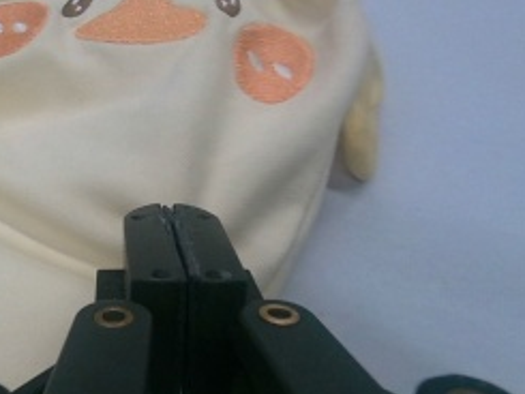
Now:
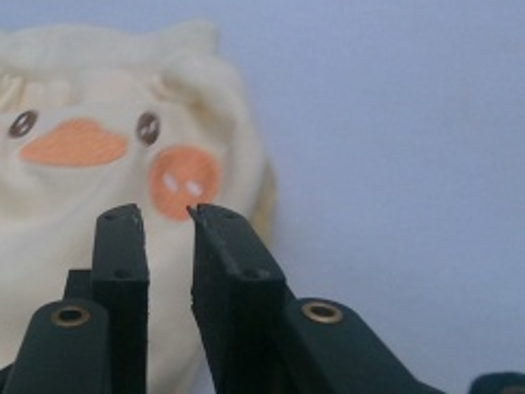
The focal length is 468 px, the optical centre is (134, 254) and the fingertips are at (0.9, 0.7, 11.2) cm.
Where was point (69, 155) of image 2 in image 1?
[136, 31]
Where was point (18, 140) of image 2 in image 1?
[74, 19]
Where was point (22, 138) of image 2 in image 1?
[78, 16]
